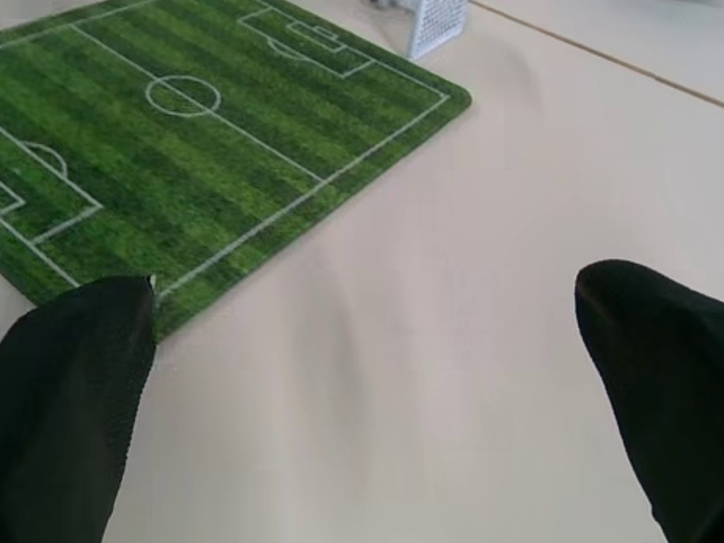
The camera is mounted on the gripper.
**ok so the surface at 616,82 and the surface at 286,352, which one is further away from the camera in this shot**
The surface at 616,82

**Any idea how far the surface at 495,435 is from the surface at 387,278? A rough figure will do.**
7 centimeters

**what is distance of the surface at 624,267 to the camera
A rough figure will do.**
10 centimeters

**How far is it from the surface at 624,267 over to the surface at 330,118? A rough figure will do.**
24 centimeters

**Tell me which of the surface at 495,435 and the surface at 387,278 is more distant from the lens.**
The surface at 387,278

